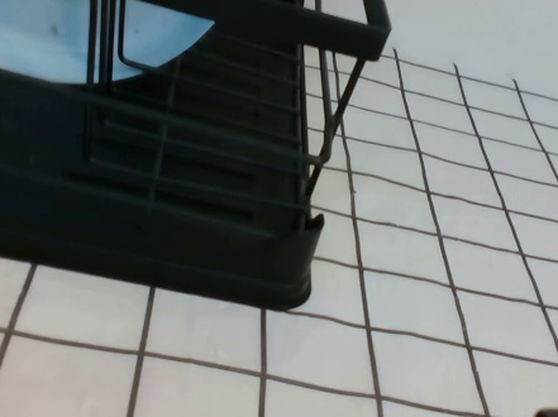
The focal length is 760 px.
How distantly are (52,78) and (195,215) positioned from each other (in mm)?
97

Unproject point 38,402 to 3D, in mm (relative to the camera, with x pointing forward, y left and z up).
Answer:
(221, 70, -57)

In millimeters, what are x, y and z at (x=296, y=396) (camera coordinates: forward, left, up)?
(250, -6, -62)

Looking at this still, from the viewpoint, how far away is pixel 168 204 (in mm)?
293

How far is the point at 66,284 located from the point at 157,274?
0.031m

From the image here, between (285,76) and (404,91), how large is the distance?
0.077 m

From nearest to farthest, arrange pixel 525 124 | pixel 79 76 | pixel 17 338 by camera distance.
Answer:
1. pixel 17 338
2. pixel 79 76
3. pixel 525 124

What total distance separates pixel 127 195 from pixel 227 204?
0.049 meters

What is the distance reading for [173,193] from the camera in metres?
0.297

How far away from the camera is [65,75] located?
0.322m

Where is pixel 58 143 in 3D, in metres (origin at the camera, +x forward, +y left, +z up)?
(0.299, 0.086, 0.025)

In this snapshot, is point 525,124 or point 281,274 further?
point 525,124

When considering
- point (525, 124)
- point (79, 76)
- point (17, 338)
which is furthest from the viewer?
point (525, 124)

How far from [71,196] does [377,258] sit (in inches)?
4.96

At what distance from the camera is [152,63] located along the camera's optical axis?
1.067ft

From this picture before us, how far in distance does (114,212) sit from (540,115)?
0.286 m

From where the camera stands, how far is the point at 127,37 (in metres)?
0.325

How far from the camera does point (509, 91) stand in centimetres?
46.4

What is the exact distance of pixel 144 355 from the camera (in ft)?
0.800

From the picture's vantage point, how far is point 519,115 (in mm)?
446

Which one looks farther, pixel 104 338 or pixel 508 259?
pixel 508 259

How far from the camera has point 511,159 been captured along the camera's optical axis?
1.336ft

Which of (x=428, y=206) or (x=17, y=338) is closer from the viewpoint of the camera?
(x=17, y=338)
